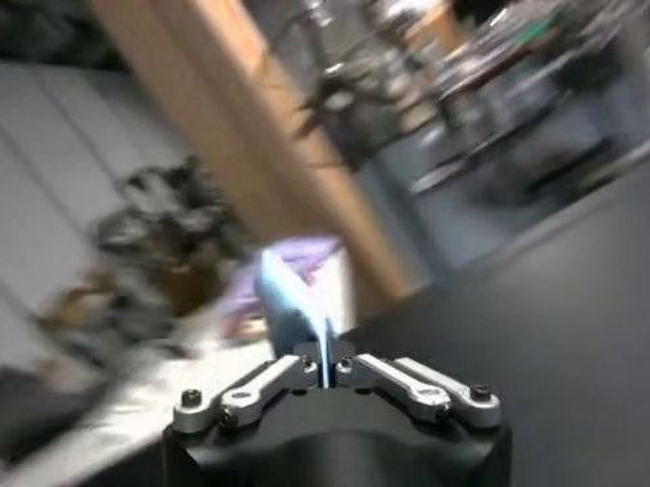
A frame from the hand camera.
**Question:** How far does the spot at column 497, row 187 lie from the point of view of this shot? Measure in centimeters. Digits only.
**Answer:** 285

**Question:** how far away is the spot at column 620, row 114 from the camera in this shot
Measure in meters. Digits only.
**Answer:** 2.71

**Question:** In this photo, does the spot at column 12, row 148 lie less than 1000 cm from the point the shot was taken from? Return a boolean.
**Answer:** True

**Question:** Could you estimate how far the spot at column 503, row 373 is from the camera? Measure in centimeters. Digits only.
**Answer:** 43

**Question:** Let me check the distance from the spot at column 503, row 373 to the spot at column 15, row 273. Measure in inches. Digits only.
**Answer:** 160

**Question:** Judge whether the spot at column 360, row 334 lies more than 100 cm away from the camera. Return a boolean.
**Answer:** False

